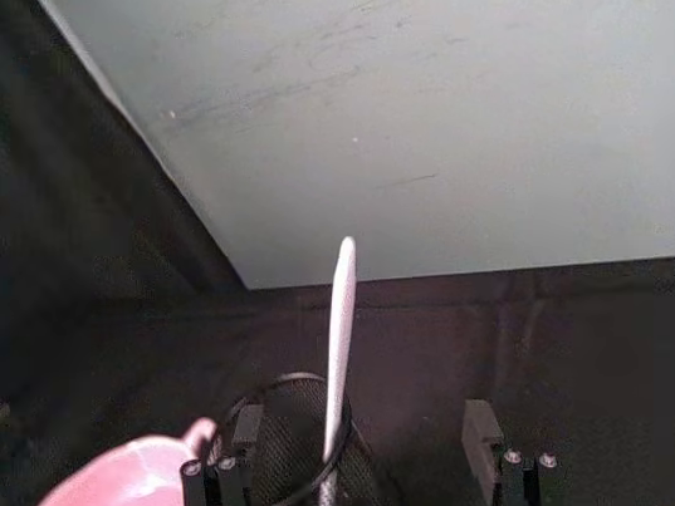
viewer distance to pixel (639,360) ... 32.1 cm
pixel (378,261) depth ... 92.2 cm
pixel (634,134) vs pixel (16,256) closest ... pixel (634,134)
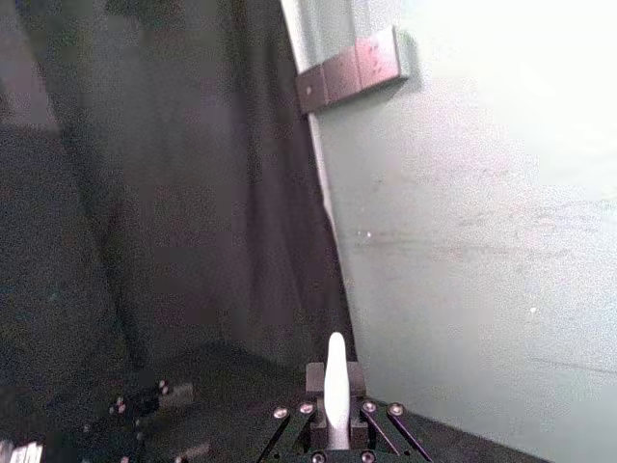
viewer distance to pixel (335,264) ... 89.5 cm
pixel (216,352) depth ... 80.9 cm
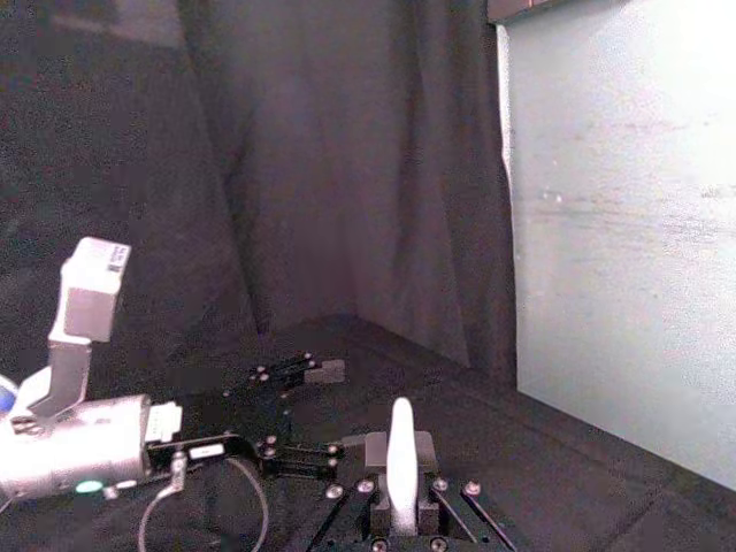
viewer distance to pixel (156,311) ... 70.9 cm
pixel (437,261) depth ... 86.5 cm
